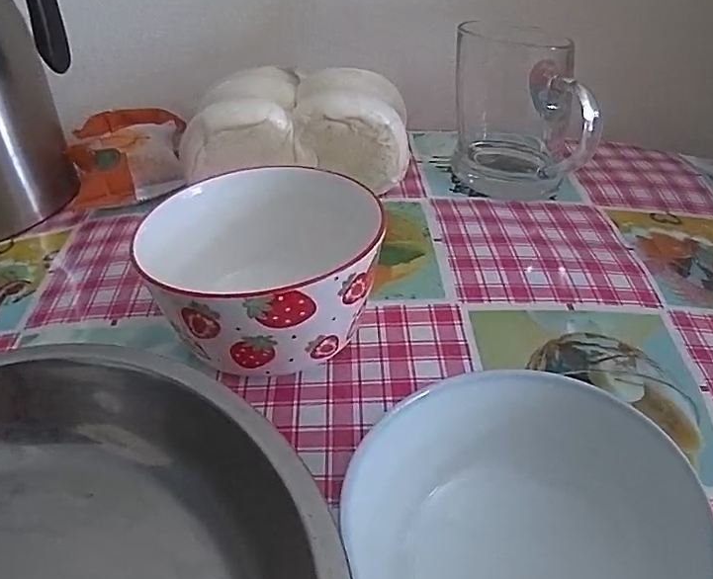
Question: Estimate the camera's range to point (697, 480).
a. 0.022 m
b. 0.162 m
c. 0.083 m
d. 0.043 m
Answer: b. 0.162 m

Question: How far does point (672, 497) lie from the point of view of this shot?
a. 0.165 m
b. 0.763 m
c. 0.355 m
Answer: a. 0.165 m

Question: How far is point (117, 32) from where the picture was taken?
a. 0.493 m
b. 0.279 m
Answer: a. 0.493 m

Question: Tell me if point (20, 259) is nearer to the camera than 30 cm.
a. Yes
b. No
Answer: b. No

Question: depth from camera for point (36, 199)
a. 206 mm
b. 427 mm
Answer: b. 427 mm

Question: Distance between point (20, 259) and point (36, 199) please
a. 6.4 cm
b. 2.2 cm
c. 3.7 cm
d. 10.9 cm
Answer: a. 6.4 cm

